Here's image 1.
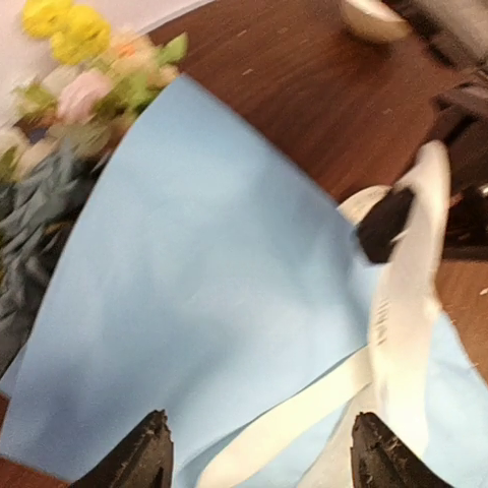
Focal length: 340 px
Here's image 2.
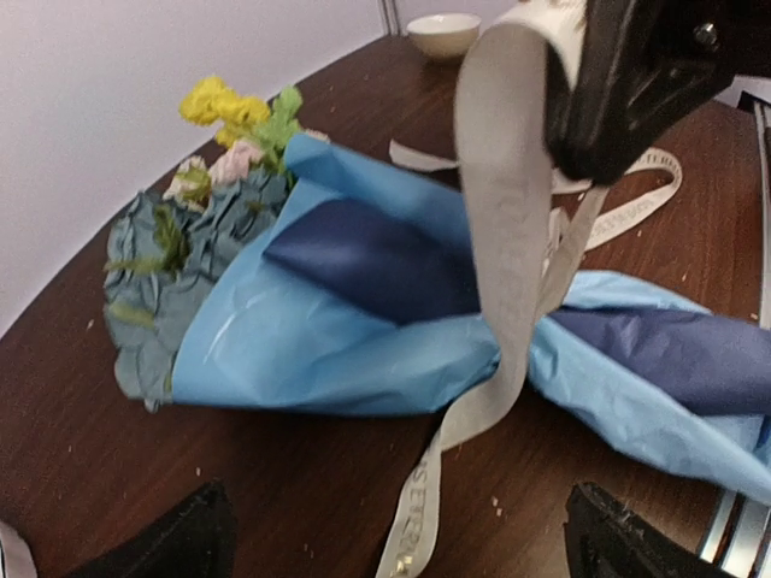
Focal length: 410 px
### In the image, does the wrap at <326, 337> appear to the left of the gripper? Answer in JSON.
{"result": true}

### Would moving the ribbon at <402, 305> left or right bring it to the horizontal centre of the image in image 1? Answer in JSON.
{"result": "left"}

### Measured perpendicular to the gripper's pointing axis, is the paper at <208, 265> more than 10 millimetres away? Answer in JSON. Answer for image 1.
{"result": true}

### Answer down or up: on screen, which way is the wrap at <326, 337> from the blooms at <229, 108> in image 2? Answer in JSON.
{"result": "down"}

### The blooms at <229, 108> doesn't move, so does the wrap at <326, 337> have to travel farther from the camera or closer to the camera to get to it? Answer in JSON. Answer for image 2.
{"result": "farther"}

